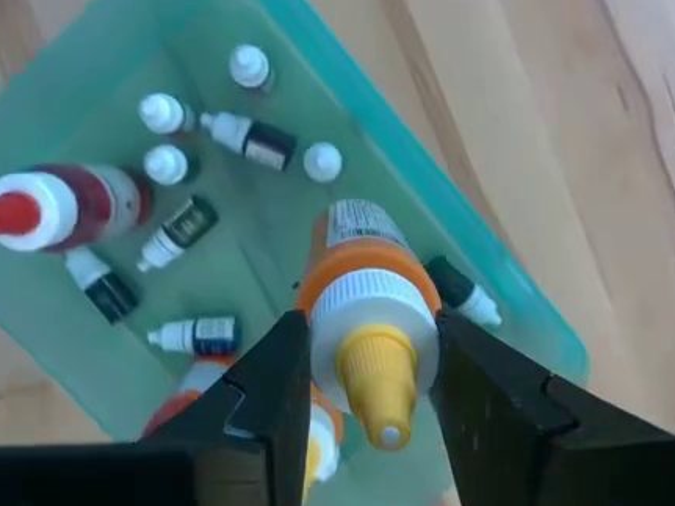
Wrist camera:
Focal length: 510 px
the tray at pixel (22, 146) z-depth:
10.4 inches.
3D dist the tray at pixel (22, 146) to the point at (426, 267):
8.7 inches.
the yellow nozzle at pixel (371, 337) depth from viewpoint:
3.7 inches.
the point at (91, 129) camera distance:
10.4 inches.
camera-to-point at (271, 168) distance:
10.6 inches.
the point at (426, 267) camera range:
10.8 inches.
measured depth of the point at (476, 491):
3.3 inches.
